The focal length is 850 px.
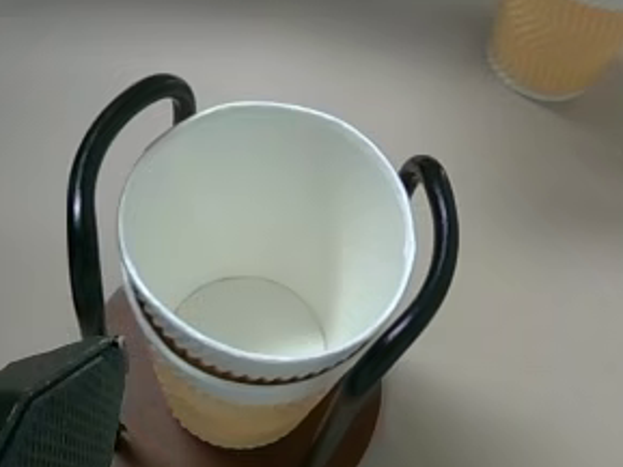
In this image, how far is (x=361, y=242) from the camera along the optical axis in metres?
0.245

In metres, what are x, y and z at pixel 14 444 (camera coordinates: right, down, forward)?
(-0.025, 0.018, 0.072)

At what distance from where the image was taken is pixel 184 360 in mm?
207

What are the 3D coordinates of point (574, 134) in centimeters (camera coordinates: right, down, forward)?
(11.9, -4.5, 38.5)

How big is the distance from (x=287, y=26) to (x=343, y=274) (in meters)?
0.165

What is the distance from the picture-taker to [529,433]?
31.0cm

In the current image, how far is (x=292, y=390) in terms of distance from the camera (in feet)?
0.698

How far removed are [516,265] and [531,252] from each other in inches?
0.40

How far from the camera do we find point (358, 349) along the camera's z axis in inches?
7.88

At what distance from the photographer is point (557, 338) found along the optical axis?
1.088 feet

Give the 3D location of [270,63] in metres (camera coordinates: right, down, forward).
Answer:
(-0.018, -0.074, 0.375)

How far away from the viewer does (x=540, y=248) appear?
35.2cm

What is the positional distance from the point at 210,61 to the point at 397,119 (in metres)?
0.085

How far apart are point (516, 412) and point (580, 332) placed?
47mm

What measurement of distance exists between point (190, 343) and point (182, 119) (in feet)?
0.229

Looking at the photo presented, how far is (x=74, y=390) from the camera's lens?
0.086m

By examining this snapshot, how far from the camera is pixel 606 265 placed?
1.160ft

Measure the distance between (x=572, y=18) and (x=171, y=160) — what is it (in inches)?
7.55
